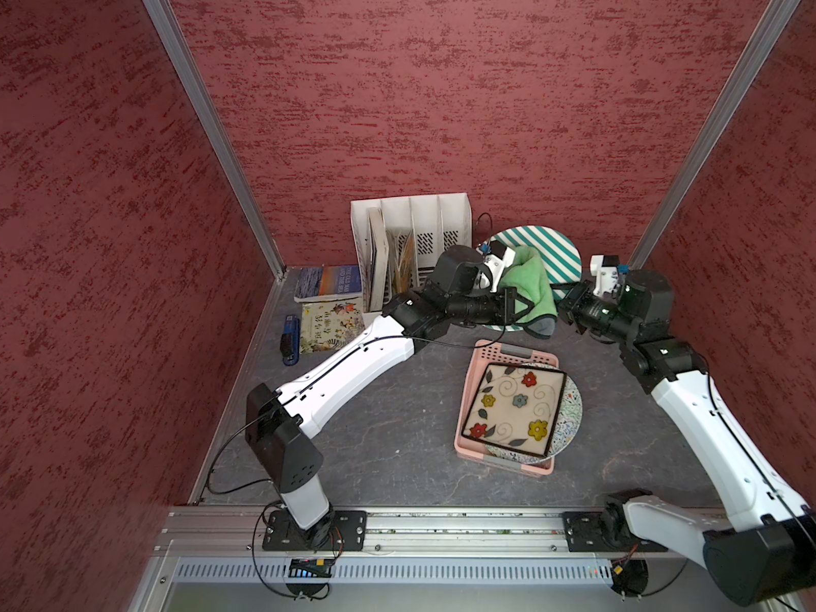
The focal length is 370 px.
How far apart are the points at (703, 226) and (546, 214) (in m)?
0.396
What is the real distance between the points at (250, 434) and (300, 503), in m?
0.165
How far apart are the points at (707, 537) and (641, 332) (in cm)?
26.7
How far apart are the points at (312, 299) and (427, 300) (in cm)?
69.8
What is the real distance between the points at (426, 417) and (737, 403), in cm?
71.0
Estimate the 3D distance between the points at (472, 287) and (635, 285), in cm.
23.7
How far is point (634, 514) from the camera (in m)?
0.625
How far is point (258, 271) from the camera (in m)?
1.149
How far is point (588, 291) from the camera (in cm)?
63.0
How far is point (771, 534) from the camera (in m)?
0.375
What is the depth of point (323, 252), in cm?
121.6
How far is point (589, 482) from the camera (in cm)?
82.4
